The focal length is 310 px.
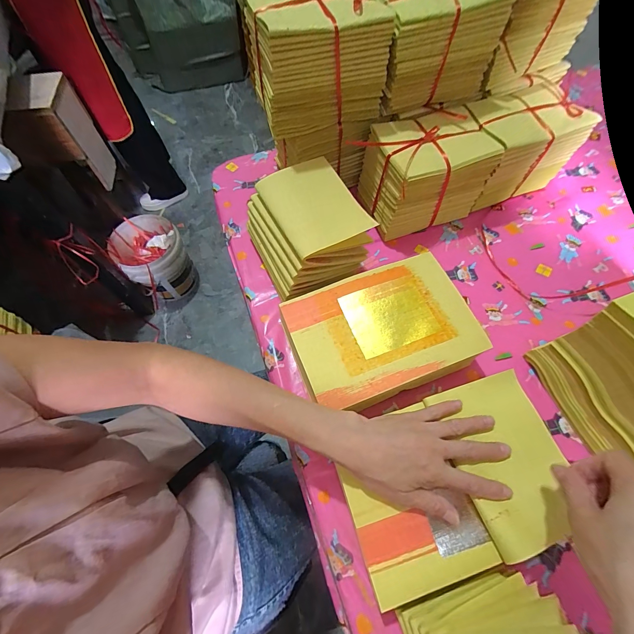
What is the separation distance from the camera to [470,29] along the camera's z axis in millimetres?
401

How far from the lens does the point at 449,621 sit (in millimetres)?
273

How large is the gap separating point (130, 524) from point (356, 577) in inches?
9.38

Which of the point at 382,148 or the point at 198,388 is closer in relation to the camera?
the point at 198,388

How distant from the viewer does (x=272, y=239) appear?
0.443 meters

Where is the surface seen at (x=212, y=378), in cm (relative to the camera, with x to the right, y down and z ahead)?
(-10.7, 6.3, 31.9)

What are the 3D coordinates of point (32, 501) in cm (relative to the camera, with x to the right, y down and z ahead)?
(-18.4, 11.9, 20.2)

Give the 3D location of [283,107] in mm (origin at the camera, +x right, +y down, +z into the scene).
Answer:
(-45, -281, 418)

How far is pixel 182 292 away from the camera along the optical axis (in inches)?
51.70

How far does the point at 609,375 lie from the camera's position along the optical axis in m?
0.348

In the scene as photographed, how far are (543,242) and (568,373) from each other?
248 mm

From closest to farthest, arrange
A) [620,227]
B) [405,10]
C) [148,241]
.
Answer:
1. [405,10]
2. [620,227]
3. [148,241]

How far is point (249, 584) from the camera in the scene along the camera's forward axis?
1.430ft

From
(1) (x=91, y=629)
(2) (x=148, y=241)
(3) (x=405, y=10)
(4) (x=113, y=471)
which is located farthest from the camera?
(2) (x=148, y=241)

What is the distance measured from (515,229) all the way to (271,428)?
1.721 ft

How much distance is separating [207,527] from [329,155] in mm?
566

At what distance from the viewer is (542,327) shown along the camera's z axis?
466mm

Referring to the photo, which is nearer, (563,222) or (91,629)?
(91,629)

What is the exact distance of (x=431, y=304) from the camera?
16.28 inches

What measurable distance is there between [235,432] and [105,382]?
1.114 feet

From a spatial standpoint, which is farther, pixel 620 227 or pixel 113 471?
pixel 620 227

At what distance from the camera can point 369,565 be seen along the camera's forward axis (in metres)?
0.300

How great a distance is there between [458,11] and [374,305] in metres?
0.373
